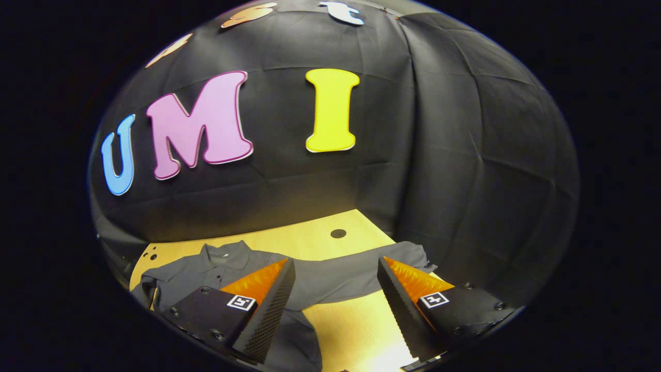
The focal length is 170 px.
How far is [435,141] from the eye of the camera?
1.697 ft

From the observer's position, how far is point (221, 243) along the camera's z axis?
510 millimetres

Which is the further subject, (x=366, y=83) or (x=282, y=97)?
(x=366, y=83)

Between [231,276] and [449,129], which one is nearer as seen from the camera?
[231,276]

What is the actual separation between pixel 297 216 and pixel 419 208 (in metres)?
0.506

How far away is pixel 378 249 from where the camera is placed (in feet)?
1.386

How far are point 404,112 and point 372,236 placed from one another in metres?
0.564

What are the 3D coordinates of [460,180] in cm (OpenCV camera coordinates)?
(48.2, -4.1, 47.7)

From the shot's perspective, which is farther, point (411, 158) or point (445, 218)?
point (411, 158)

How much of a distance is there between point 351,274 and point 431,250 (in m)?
0.481

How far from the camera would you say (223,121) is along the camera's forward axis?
1.171 ft

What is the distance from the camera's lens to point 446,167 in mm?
507

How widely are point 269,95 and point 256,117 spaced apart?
0.274 feet

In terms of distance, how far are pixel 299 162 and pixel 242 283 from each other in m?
0.464

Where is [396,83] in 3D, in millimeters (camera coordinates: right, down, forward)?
(264, -489, 496)

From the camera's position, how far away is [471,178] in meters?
0.443

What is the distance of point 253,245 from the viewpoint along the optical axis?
512mm

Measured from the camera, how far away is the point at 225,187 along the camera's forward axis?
452mm

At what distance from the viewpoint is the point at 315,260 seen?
1.468ft

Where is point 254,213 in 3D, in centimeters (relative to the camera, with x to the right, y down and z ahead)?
(-27.4, 9.2, 54.0)

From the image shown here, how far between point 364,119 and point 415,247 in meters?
0.497
